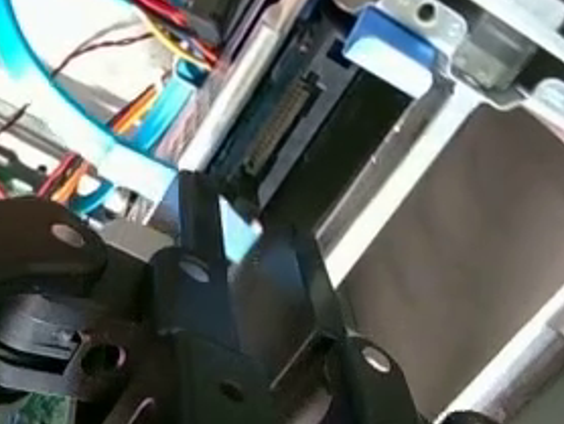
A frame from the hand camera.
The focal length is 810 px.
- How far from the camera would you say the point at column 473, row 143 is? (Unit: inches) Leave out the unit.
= 11.6
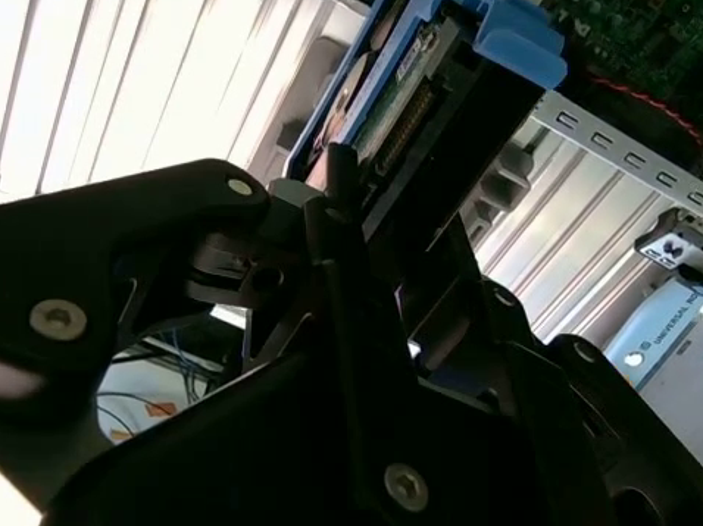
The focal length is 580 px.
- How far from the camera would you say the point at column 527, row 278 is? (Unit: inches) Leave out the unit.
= 21.7
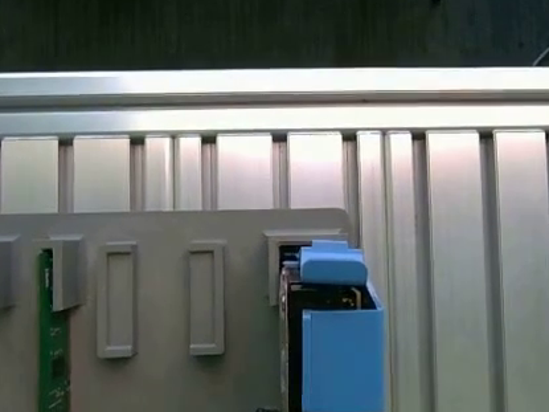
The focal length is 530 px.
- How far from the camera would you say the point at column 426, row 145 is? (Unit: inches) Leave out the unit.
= 11.8
